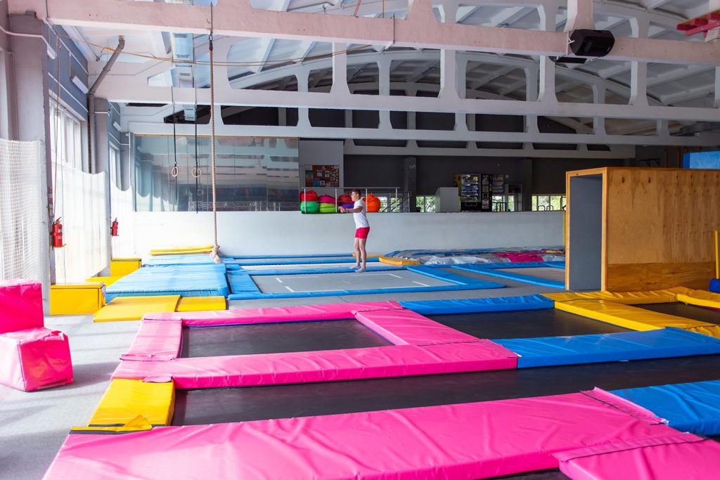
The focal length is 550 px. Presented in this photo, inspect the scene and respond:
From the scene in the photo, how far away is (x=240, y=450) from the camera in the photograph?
225 cm

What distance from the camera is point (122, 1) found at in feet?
19.4

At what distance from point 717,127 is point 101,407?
18.3m

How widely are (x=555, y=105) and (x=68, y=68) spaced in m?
8.98

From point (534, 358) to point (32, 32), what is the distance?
5.79 metres

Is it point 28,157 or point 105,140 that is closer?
point 28,157

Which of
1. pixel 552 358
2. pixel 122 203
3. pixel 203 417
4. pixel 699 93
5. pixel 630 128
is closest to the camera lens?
pixel 203 417

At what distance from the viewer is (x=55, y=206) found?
6.51 metres

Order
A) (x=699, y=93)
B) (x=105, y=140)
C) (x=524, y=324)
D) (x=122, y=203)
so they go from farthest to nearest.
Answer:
1. (x=699, y=93)
2. (x=122, y=203)
3. (x=105, y=140)
4. (x=524, y=324)

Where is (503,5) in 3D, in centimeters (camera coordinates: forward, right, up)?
(1091, 282, 463)

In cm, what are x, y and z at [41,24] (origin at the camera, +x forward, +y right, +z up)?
(581, -334, 226)

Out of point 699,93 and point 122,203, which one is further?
point 699,93

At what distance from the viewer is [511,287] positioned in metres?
7.56

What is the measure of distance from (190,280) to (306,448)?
565cm

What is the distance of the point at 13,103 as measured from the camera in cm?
572

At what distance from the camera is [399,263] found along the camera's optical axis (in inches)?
419

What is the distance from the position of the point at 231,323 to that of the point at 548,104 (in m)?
8.89

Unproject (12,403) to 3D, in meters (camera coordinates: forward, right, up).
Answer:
(3.11, -1.95, -0.92)

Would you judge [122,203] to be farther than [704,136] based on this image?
No

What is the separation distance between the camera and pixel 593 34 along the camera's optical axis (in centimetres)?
718

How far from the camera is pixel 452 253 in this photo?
480 inches

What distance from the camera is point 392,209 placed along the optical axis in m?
17.5

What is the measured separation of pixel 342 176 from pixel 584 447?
16276 mm
